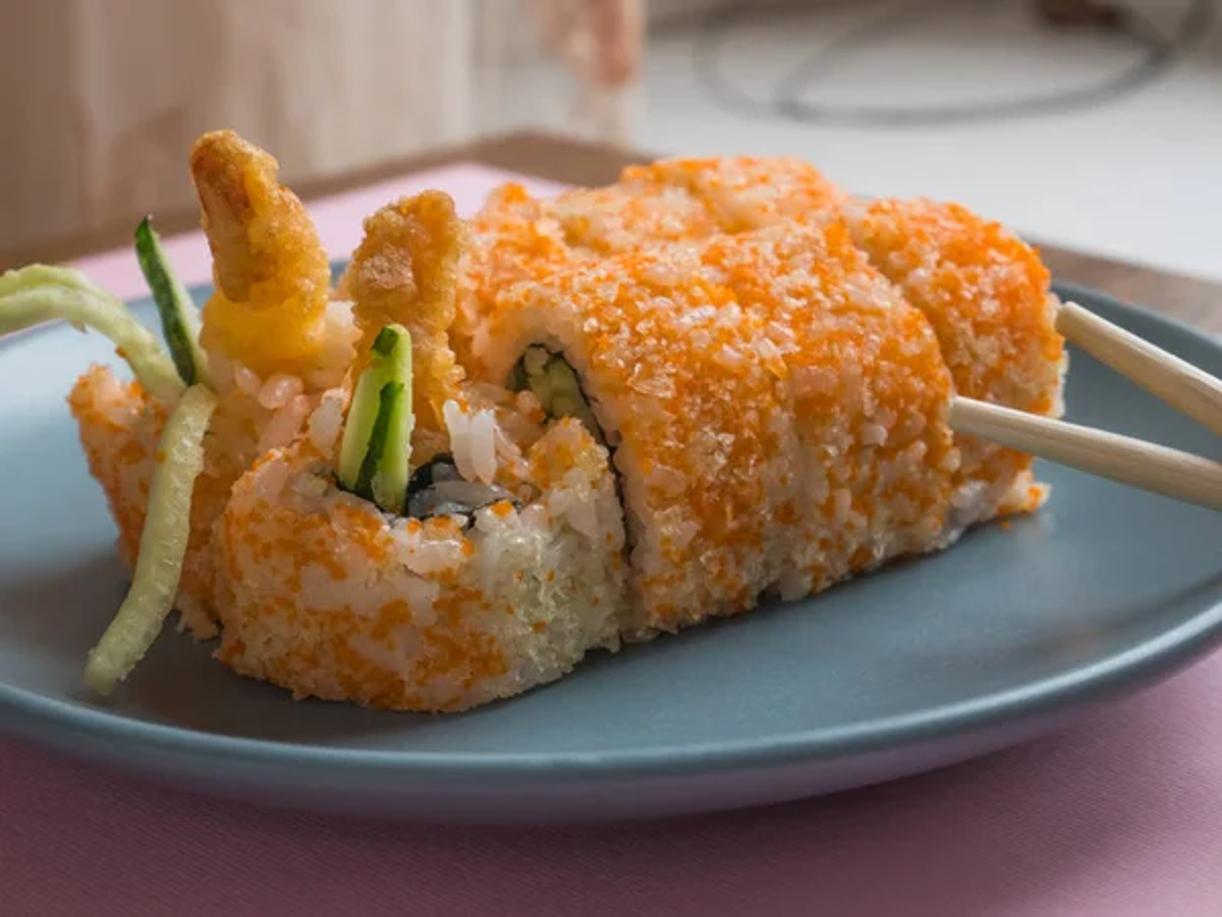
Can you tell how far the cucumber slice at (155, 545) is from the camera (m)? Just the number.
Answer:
0.377
